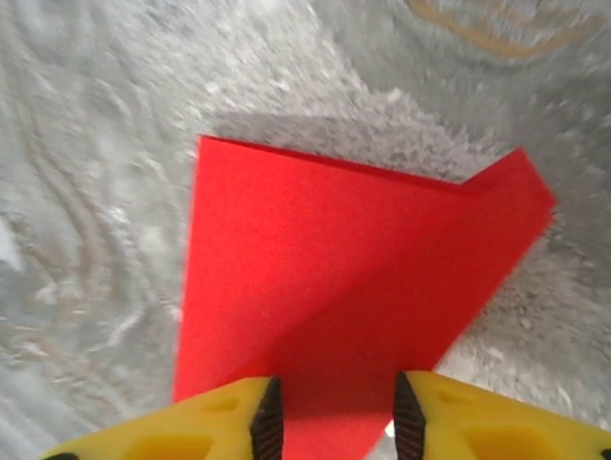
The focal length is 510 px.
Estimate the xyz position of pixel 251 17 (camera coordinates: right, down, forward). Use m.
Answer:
(-0.013, -0.050, 0.120)

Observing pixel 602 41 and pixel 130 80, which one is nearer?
pixel 602 41

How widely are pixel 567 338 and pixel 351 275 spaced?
0.146 ft

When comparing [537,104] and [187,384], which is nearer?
[537,104]

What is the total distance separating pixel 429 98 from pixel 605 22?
34 millimetres

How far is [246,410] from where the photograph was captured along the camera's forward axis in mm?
77

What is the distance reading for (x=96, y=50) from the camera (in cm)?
14.4

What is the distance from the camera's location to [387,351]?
0.344ft

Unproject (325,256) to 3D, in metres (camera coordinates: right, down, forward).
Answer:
(0.004, 0.005, 0.108)

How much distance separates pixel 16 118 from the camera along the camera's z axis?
0.164 meters

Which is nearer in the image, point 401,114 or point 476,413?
point 476,413

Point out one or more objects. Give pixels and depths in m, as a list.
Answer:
- red paper [331,270]: 0.108 m

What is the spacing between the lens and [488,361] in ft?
0.352

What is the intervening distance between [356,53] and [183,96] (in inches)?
1.91

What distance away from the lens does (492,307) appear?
4.13 inches

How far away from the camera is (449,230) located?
9.8cm

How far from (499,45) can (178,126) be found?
81mm

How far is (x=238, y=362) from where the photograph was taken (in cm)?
12.1
